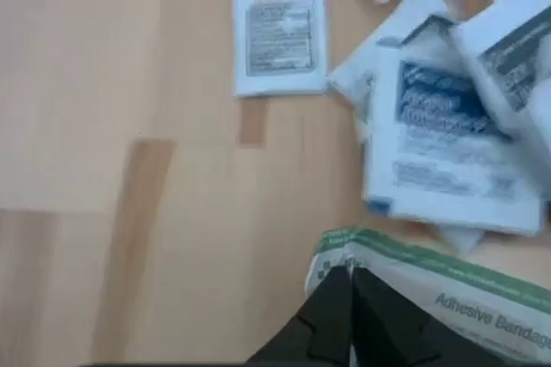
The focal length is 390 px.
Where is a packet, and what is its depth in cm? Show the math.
Position in the image: (280, 25)
Edges: (235, 48), (327, 46)
Apparent size = √((327 − 235)² + (48 − 46)²) = 92 px
Actual size ≈ 3.1 cm
Depth = focal length × actual size ÷ apparent size = 390 × 3.1 ÷ 92 = 13.1 cm
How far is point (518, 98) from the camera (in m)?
0.102
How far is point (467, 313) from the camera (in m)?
0.103
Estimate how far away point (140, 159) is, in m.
0.125
